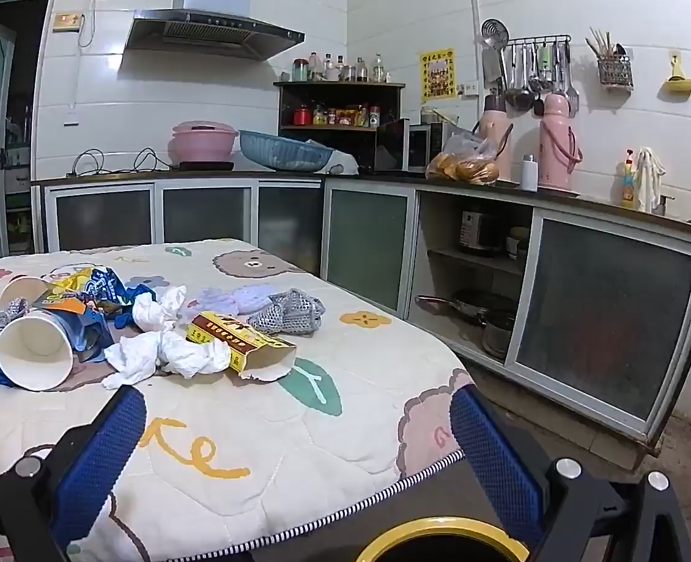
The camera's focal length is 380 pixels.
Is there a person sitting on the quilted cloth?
No, nobody is sitting on it.
Tell me the distance from the viewpoint to the cup located at (33, 350). Use feet. Leave out the unit.
0.8
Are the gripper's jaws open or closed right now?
The gripper is open, with its two jaws held wide apart.
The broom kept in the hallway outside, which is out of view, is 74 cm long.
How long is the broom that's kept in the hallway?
The broom in the hallway is 74 cm long.
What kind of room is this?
A kitchen
